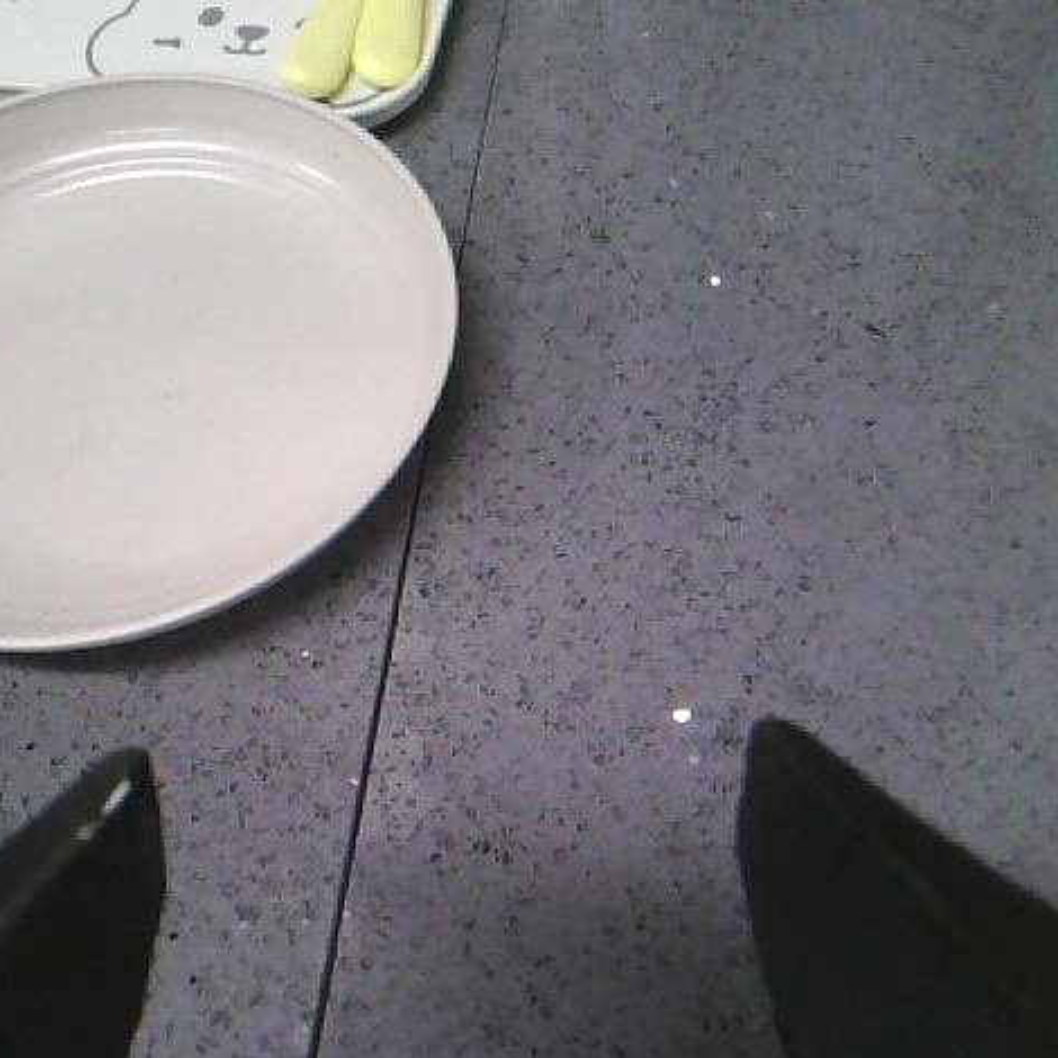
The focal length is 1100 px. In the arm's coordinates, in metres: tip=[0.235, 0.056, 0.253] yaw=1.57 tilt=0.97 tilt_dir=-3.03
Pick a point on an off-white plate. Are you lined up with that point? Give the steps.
Off-white plate: pixel (111, 347)
Where the gripper would land if it went straight down: (570, 1035)
Error right in the image ≈ -0.119 m
Error up in the image ≈ 0.191 m
Image right, in the arm's axes = (cos(yaw), sin(yaw)) = (cos(1.57), sin(1.57)) = (0.001, 1.000)
Image up, in the arm's axes = (-sin(yaw), cos(yaw)) = (-1.000, 0.001)
Move = error right · image right + error up · image up = -0.119 · (0.001, 1.000) + 0.191 · (-1.000, 0.001) = (-0.191, -0.119) m
Target = tip + move = (0.235, 0.056) + (-0.191, -0.119) = (0.044, -0.063) m
Distance to move = √((-0.191)² + (-0.119)²) = 0.225 m
Lined up (within 0.02 m)? 0.225 ≥ 0.02, so no
